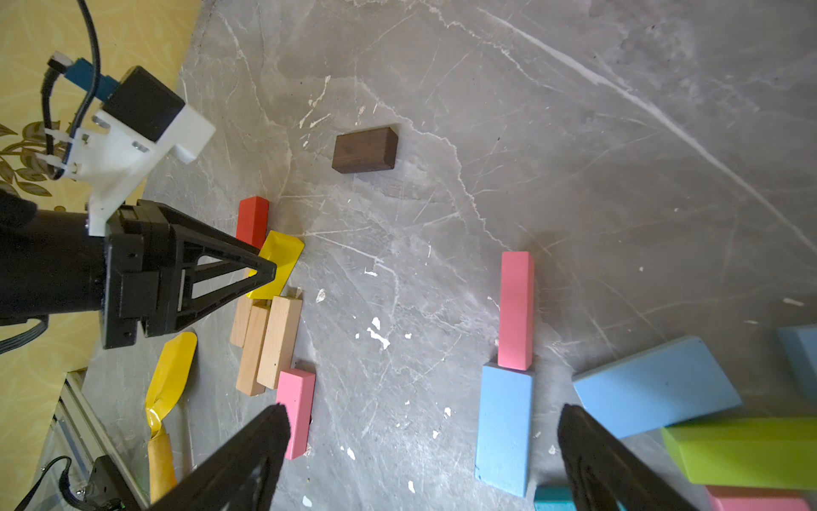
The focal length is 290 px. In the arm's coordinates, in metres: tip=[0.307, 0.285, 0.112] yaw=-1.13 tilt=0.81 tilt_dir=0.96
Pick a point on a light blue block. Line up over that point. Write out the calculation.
Light blue block: pixel (504, 424)
Going straight down, the gripper lands at: (486, 379)
Gap right in the picture ≈ 0.009 m
Gap up in the picture ≈ -0.022 m
Picture right, in the arm's axes = (cos(yaw), sin(yaw)) = (cos(-1.13), sin(-1.13)) = (0.427, -0.904)
Picture up, in the arm's axes = (-sin(yaw), cos(yaw)) = (0.904, 0.427)
Move = gap right · picture right + gap up · picture up = 0.009 · (0.427, -0.904) + (-0.022) · (0.904, 0.427) = (-0.016, -0.018) m
Goal = tip + move = (0.307, 0.285) + (-0.016, -0.018) = (0.291, 0.267) m
Distance to move = √((-0.016)² + (-0.018)²) = 0.024 m
Lined up already (within 0.02 m)? 0.024 ≥ 0.02, so no
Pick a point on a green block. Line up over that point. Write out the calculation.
Green block: pixel (742, 451)
Going straight down, the gripper lands at: (486, 379)
Gap right in the picture ≈ 0.103 m
Gap up in the picture ≈ -0.016 m
Picture right, in the arm's axes = (cos(yaw), sin(yaw)) = (cos(-1.13), sin(-1.13)) = (0.427, -0.904)
Picture up, in the arm's axes = (-sin(yaw), cos(yaw)) = (0.904, 0.427)
Move = gap right · picture right + gap up · picture up = 0.103 · (0.427, -0.904) + (-0.016) · (0.904, 0.427) = (0.030, -0.100) m
Goal = tip + move = (0.307, 0.285) + (0.030, -0.100) = (0.337, 0.185) m
Distance to move = √(0.030² + (-0.100)²) = 0.104 m
Lined up already (within 0.02 m)? 0.104 ≥ 0.02, so no
